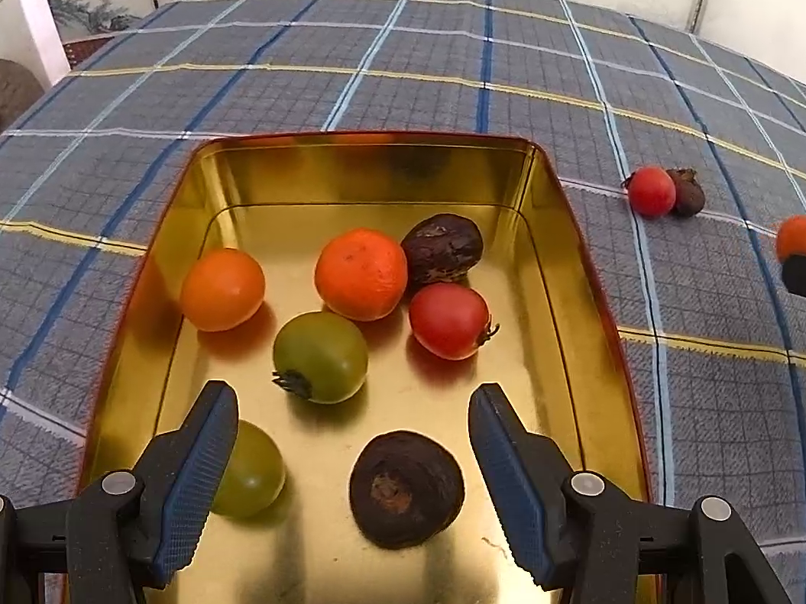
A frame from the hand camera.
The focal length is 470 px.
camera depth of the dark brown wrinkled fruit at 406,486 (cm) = 14
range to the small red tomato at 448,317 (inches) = 7
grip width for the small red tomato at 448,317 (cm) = 3
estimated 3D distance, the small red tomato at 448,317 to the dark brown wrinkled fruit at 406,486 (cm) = 7
